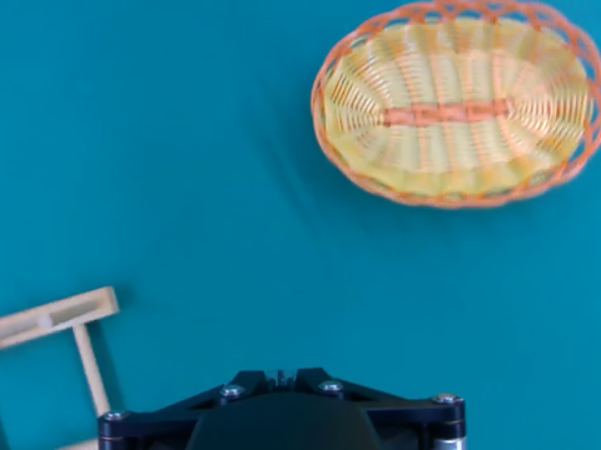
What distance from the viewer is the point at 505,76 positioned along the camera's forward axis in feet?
1.451

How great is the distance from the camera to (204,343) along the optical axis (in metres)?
0.456

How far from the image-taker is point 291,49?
46.6 centimetres

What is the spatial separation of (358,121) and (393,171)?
4.8 cm

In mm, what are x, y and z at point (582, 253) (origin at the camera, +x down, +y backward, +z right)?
(23, -465, 229)

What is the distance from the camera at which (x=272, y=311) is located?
45.8 cm

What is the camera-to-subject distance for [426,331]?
0.460m

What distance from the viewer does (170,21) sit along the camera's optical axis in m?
0.464

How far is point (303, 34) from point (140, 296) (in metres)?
0.252

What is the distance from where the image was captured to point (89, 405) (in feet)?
1.484

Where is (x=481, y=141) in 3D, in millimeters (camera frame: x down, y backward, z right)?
(-66, -453, 143)

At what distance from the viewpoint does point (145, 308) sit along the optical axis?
17.95 inches

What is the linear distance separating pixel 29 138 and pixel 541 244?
42.5 centimetres

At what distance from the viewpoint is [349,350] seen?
1.504ft

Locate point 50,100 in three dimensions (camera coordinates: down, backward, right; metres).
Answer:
(-0.101, -0.459, -0.203)

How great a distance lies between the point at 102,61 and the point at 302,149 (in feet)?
0.585

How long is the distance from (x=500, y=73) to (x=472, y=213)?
0.362 ft

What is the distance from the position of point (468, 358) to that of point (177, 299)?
0.791ft
